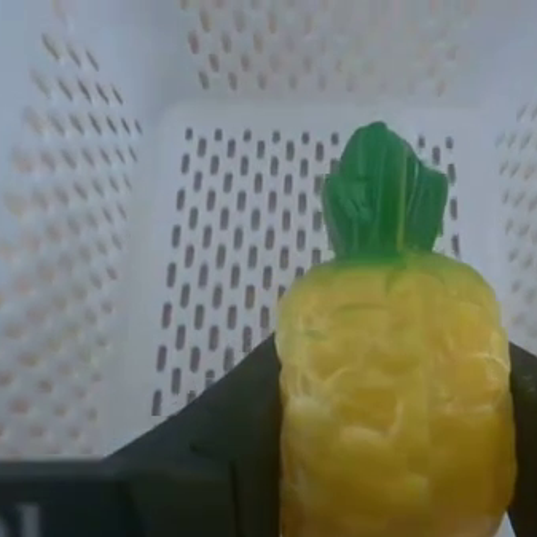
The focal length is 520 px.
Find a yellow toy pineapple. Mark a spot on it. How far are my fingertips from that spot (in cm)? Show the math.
Where the fingertips would meet: at (379, 367), depth ≈ 10.9 cm
Yellow toy pineapple: at (391, 337), depth ≈ 8.3 cm
Forward = object depth - fingertip depth = 8.3 - 10.9 = -2.6 cm
Right of the fingertips ≈ -0.1 cm
Down from the fingertips ≈ -0.9 cm
Distance = sqrt(forward^2 + right^2 + down^2) = sqrt((-2.6)^2 + (-0.1)^2 + (-0.9)^2) = 2.8 cm
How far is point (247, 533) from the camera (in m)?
0.072
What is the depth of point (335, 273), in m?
0.093
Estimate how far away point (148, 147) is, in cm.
19.0
